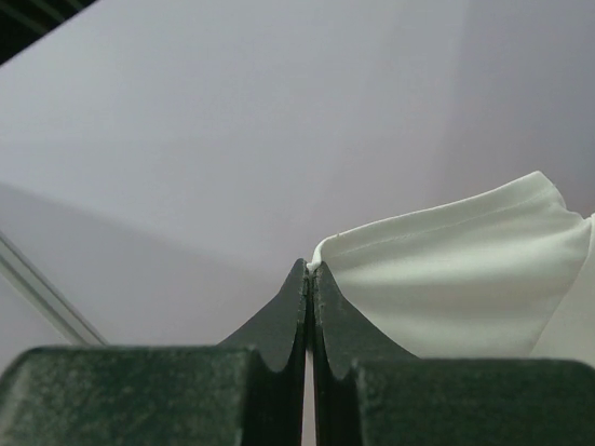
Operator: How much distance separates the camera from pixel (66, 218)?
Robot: The camera is separated from pixel (66, 218) by 67.3 cm.
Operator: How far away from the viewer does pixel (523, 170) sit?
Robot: From where the picture was taken, pixel (523, 170) is about 80.0 cm away.
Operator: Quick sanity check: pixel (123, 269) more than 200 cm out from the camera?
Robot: No.
